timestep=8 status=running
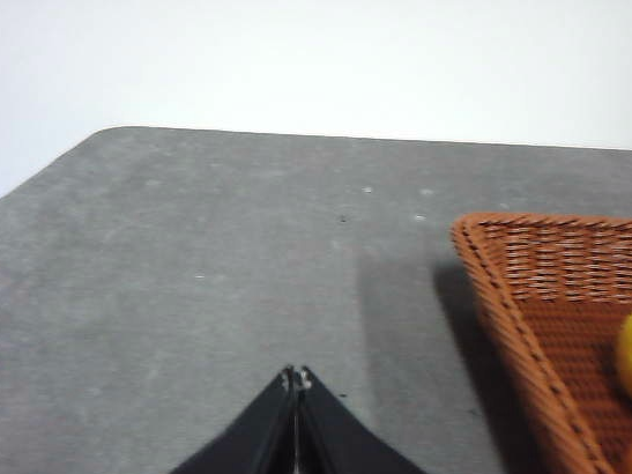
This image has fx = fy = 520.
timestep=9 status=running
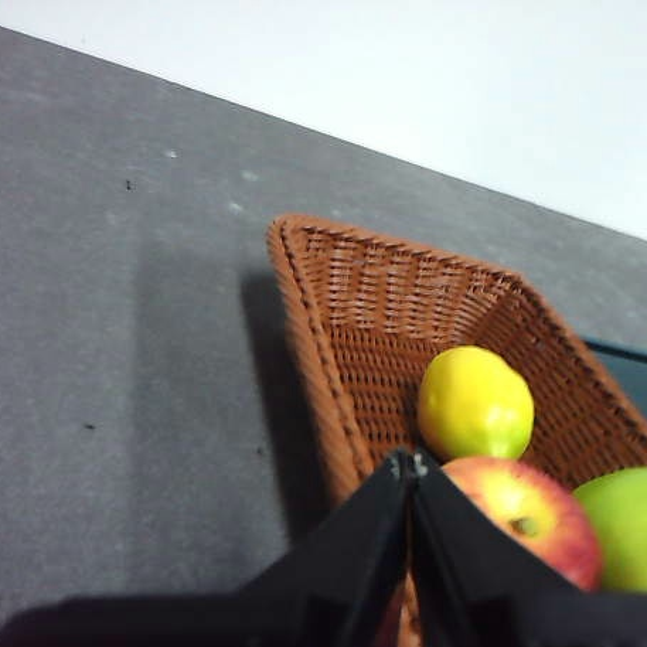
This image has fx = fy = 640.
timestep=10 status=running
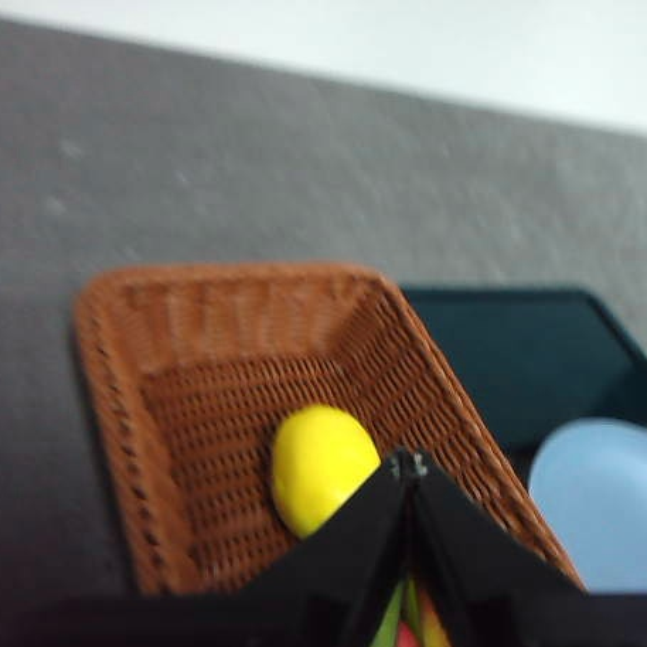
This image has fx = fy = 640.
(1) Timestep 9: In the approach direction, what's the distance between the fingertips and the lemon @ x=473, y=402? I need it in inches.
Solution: Looks like 6.2 inches.
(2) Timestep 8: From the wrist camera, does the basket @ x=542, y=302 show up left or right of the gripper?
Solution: The basket @ x=542, y=302? right.
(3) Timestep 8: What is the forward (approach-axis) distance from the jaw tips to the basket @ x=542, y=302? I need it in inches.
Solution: Close to 9.2 inches.
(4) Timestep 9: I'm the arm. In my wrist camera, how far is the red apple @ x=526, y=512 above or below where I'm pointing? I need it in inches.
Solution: I'd say 2.5 inches down.
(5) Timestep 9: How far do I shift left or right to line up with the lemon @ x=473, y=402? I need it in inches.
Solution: Maybe 1.2 inches right.
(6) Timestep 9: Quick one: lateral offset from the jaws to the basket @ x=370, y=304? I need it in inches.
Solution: About 1.0 inches left.
